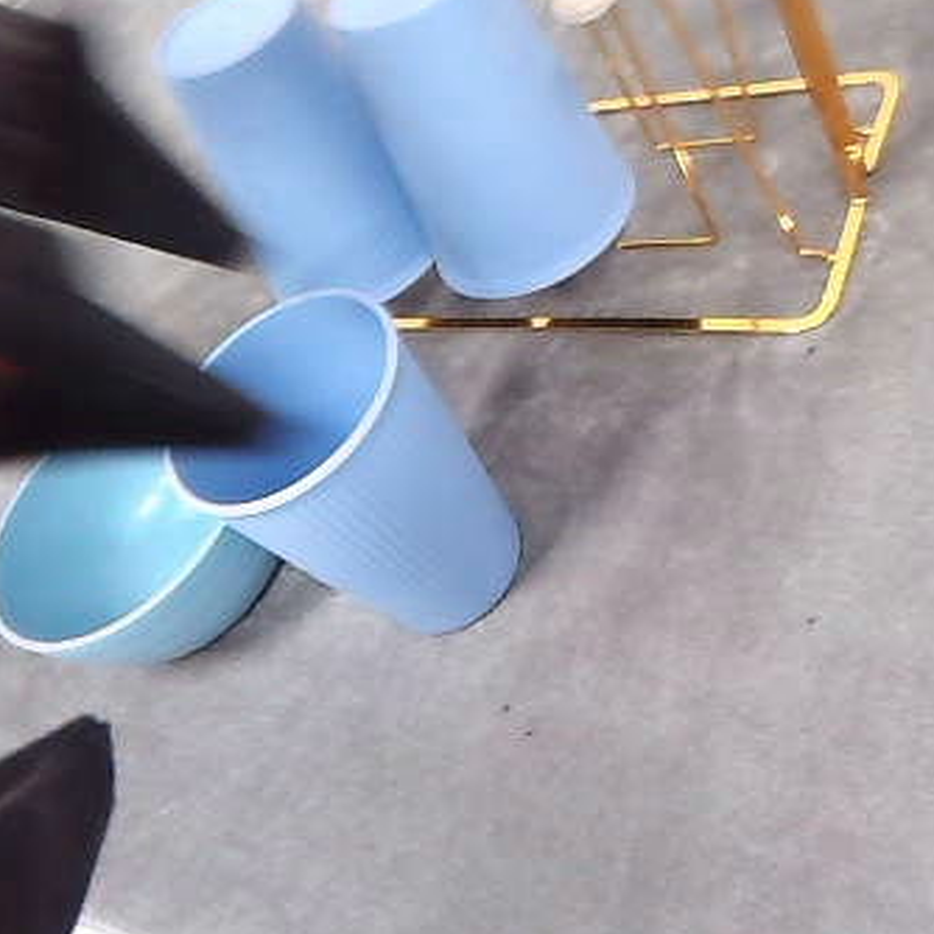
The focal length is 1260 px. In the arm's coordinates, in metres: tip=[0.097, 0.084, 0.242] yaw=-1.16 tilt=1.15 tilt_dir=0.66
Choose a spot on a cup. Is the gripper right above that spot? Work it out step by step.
Cup: pixel (513, 174)
Spot straight below the gripper: below the image
Error right in the image ≈ -0.092 m
Error up in the image ≈ 0.297 m
Image right, in the arm's axes = (cos(yaw), sin(yaw)) = (cos(-1.16), sin(-1.16)) = (0.399, -0.917)
Image up, in the arm's axes = (-sin(yaw), cos(yaw)) = (0.917, 0.399)
Move = error right × image right + error up × image up = -0.092 × (0.399, -0.917) + 0.297 × (0.917, 0.399) = (0.236, 0.203) m
New position = tip + move = (0.097, 0.084) + (0.236, 0.203) = (0.333, 0.287) m
Distance to move = √(0.236² + 0.203²) = 0.311 m
Lined up (within 0.02 m)? 0.311 ≥ 0.02, so no
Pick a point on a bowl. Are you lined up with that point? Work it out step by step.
Bowl: pixel (110, 569)
Spot straight below the gripper: below the image
Error right in the image ≈ -0.311 m
Error up in the image ≈ 0.240 m
Image right, in the arm's axes = (cos(yaw), sin(yaw)) = (cos(-1.16), sin(-1.16)) = (0.399, -0.917)
Image up, in the arm's axes = (-sin(yaw), cos(yaw)) = (0.917, 0.399)
Move = error right × image right + error up × image up = -0.311 × (0.399, -0.917) + 0.240 × (0.917, 0.399) = (0.096, 0.381) m
New position = tip + move = (0.097, 0.084) + (0.096, 0.381) = (0.193, 0.465) m
Distance to move = √(0.096² + 0.381²) = 0.393 m
Lined up (within 0.02 m)? 0.393 ≥ 0.02, so no
